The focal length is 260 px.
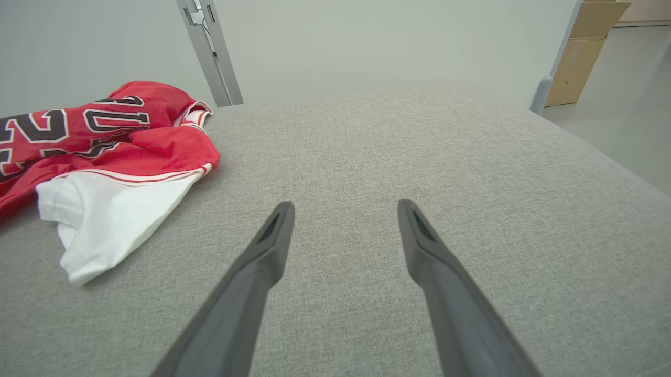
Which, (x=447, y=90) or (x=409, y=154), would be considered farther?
(x=447, y=90)

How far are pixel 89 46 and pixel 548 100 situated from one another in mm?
1793

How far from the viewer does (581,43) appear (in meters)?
1.108

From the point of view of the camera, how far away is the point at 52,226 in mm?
229

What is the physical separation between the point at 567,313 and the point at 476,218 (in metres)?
0.083

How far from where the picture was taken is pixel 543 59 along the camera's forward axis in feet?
2.546

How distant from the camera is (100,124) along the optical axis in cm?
27.7

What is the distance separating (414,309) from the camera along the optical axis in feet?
0.542

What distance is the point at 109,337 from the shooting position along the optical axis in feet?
0.525

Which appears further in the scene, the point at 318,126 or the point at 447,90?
the point at 447,90

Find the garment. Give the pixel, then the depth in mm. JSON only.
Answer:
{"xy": [105, 141], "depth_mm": 294}

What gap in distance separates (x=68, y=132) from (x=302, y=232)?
0.919 feet

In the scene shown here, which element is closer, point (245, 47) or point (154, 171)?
point (154, 171)

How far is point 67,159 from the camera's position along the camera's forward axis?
0.270 meters

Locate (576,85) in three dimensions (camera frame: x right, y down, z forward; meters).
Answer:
(1.212, -0.509, 1.244)

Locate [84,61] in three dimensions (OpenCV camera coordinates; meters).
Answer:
(-0.623, -0.315, 0.618)

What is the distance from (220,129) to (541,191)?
1.218 feet

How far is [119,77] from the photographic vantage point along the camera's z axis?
0.652 m
